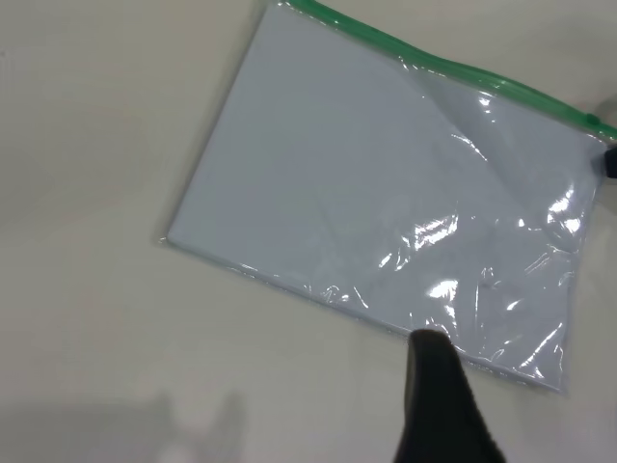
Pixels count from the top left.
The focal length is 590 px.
1. What distance separates point (449, 386) from the camera? Answer in inches.
~4.0 inches
2. Does point (415, 125) lie beyond 10 inches of the camera? Return a boolean.
true
3. what is distance of point (130, 161) to the camera
Answer in inches.
~16.0 inches
4. How far is point (588, 141) from where the picture was taken? Answer in inches.
~19.2 inches
